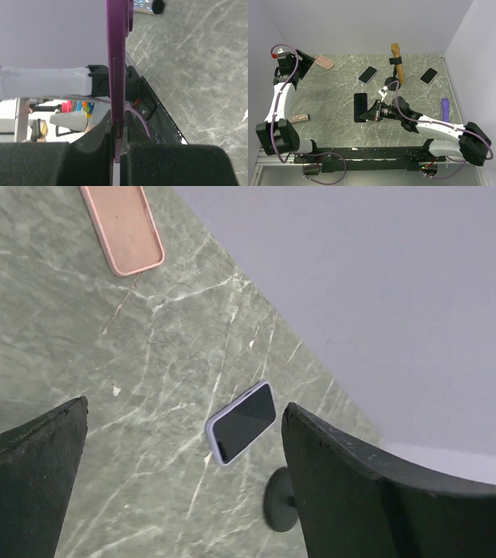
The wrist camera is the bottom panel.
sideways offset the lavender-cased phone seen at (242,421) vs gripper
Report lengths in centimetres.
right 7.1 cm
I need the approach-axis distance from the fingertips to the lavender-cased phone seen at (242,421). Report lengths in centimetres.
19.0 cm
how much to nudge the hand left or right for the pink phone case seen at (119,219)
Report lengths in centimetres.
left 8.9 cm
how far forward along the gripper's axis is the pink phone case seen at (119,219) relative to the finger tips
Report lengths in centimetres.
30.3 cm
